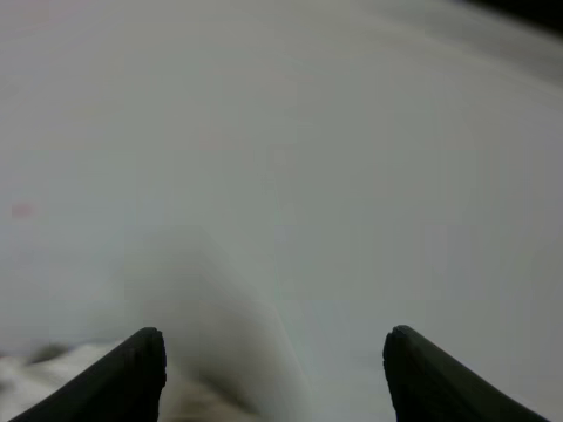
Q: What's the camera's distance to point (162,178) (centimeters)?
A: roughly 24.7 centimeters
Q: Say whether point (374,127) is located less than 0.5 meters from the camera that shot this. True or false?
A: true
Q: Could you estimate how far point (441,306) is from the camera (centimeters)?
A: roughly 26.3 centimeters
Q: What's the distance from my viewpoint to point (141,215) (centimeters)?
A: roughly 26.1 centimeters
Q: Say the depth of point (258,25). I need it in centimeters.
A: roughly 20.3 centimeters
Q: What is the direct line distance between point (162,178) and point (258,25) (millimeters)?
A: roughly 111 millimeters
